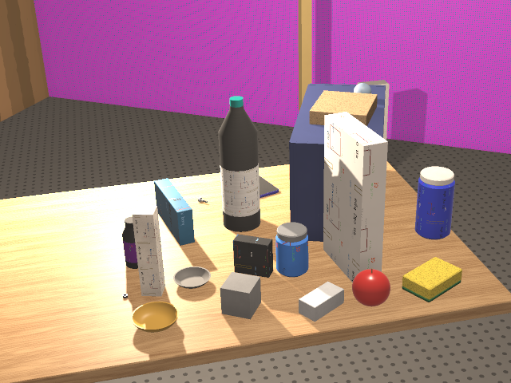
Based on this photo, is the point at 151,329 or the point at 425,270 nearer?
the point at 151,329

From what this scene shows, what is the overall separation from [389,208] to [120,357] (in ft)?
2.568

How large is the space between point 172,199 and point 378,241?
0.501 meters

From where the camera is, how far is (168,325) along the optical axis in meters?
1.413

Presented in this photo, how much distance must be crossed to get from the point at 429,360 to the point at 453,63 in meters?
1.930

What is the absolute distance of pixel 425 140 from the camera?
13.863 ft

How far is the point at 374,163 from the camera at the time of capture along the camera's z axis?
141.7cm

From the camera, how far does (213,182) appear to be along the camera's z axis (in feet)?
6.580

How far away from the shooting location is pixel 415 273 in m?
1.524

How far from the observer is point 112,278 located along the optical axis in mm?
1601

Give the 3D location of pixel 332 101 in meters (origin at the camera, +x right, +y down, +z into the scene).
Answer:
(0.177, -0.206, 1.744)

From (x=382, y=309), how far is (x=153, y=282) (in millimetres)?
455

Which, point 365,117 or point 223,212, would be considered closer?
point 365,117

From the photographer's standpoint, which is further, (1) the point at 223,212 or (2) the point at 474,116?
(2) the point at 474,116

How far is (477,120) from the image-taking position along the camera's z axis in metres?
4.063

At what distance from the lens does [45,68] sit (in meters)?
5.062

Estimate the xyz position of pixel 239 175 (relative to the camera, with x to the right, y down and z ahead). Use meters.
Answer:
(-0.035, -0.037, 1.698)

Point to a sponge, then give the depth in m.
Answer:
(432, 279), 1.502 m
